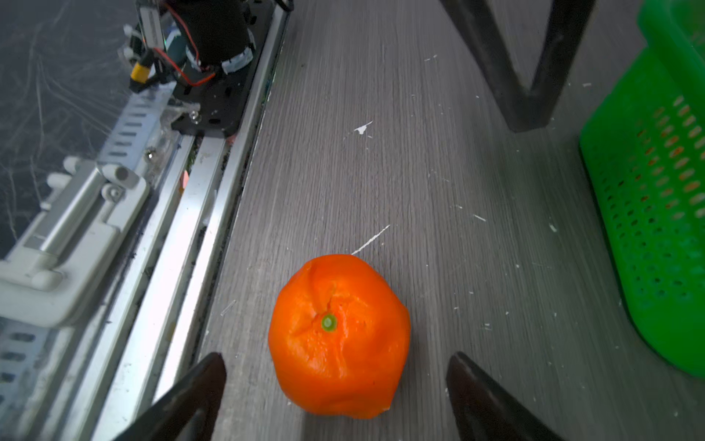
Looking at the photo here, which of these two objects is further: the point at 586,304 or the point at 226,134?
the point at 226,134

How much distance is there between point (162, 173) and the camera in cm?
21.7

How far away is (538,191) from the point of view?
210 mm

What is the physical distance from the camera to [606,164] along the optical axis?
190 mm

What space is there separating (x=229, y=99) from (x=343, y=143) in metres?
0.119

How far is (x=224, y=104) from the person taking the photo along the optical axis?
239 mm

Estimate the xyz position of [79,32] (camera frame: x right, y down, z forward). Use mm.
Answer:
(-301, -207, 286)

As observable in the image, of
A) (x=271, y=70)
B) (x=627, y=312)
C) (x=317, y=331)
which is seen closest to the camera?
(x=317, y=331)

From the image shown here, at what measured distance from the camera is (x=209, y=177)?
8.64 inches

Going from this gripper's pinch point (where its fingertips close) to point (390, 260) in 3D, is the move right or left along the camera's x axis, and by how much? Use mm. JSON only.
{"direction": "right", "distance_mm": 38}

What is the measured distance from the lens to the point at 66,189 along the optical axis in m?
0.178

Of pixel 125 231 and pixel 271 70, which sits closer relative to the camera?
pixel 125 231

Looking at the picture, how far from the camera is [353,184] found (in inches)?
8.50

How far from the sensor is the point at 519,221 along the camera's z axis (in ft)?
0.654

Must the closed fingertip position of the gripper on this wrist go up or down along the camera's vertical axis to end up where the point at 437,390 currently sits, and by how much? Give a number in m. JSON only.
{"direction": "down", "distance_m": 0.048}

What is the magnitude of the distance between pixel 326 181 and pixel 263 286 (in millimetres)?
96

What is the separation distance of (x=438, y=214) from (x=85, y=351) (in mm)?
269

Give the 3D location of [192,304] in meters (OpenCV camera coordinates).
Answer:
(-0.106, 0.055, 0.178)

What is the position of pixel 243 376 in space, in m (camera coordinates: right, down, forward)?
(-0.062, 0.093, 0.161)

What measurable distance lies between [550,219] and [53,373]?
371 millimetres

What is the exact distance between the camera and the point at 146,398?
15.6 cm

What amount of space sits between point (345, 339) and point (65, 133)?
31.4 centimetres

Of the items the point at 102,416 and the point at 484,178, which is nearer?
the point at 102,416

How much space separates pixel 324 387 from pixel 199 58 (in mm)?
288

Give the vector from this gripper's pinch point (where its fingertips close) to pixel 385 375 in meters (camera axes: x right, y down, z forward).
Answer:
(0.019, 0.010, 0.009)

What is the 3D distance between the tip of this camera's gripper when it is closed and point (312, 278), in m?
0.036

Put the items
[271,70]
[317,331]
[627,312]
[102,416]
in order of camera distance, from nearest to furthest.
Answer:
[317,331] → [102,416] → [627,312] → [271,70]
